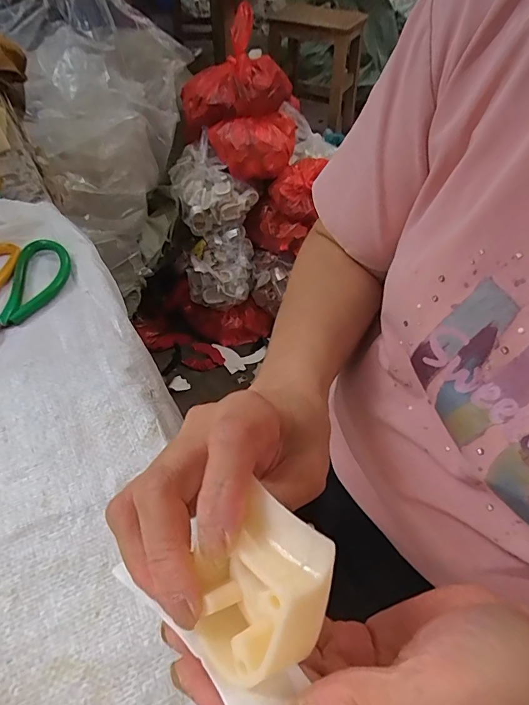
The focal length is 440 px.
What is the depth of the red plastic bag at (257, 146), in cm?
112.5
